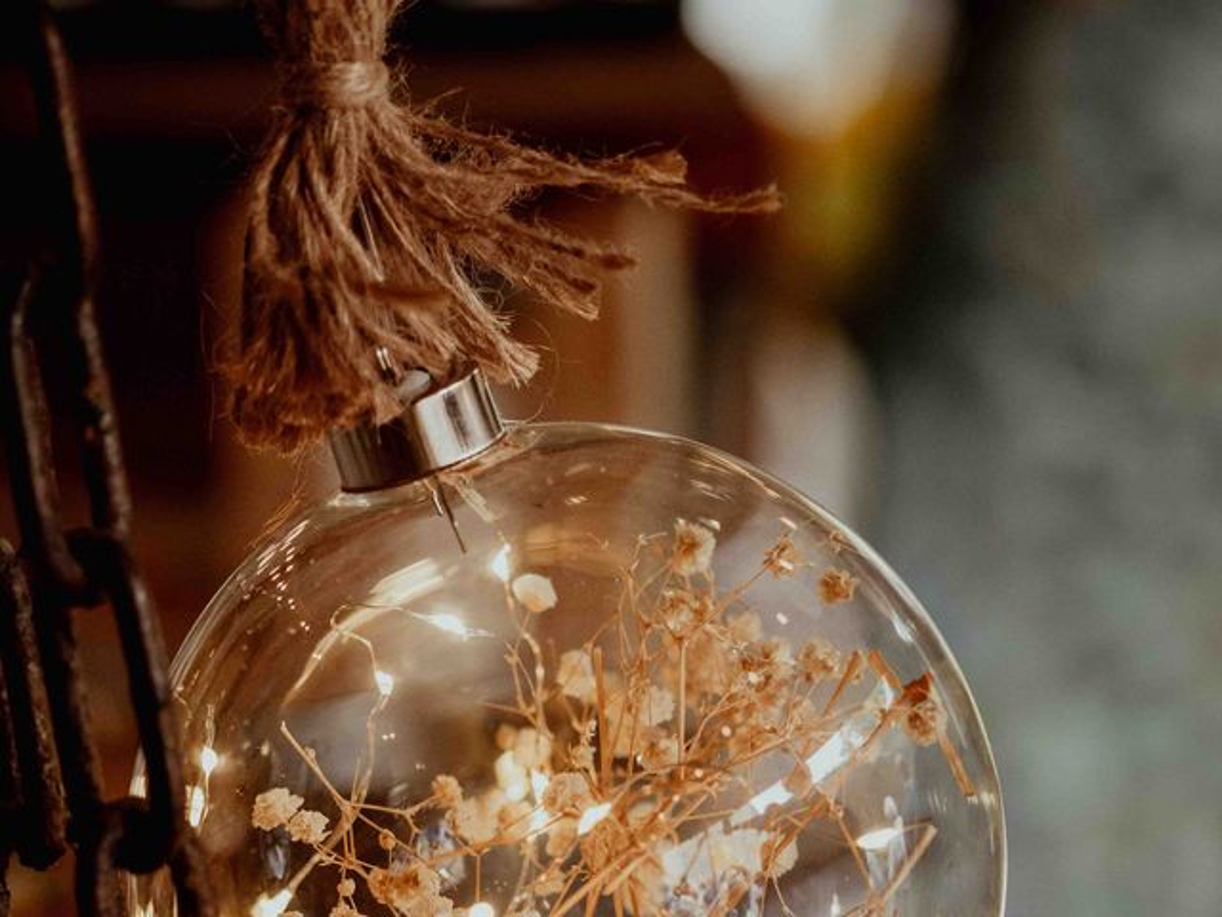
Input: How far away does the jute rope knot sit from the point where this was shot?
Output: 32.1 cm.
Input: Checking: how far is the silver metal cap from my camera right now?
Output: 33.7 cm.
Input: Compute the norm of the vector from the jute rope knot at (335, 85) to the silver metal cap at (419, 434).
Output: 5.7 cm.
Input: Let me know the depth of pixel (340, 96).
Output: 32.2 cm.
Input: Camera-to-pixel (335, 409) range?
Output: 32.2 cm.
Input: Tell me how far into the scene pixel (403, 260) sits, measured from the camera.
Output: 33.4 cm.
